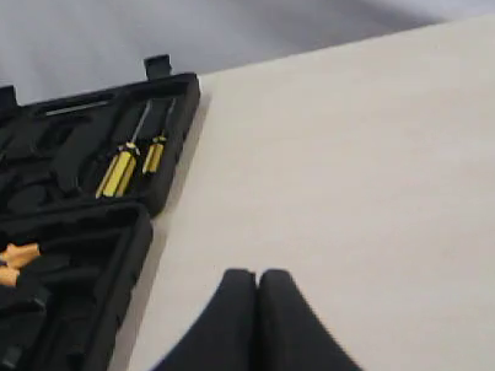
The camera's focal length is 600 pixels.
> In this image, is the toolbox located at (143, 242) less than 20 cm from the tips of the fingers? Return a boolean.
false
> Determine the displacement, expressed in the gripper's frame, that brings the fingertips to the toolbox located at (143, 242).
left by 7.1 cm / down by 13.6 cm / forward by 29.7 cm
